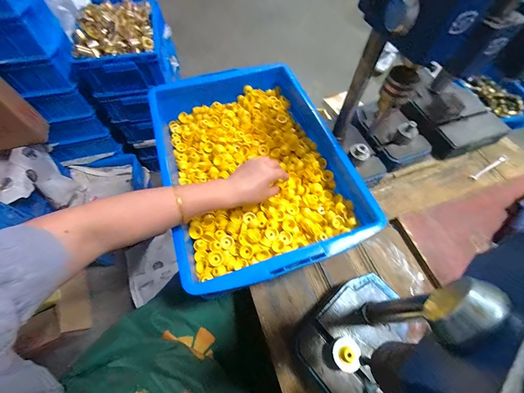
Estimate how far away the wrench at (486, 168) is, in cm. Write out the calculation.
Edges: (471, 179), (506, 157)
True size parallel to the image plane: about 10.6 cm
Size in pixels = sqrt((506 - 471)^2 + (179 - 157)^2) = 41 px
Focal length: about 240 px
Distance from the camera = focal length * true size / size in pixels = 240 * 10.6 / 41 = 62.0 cm
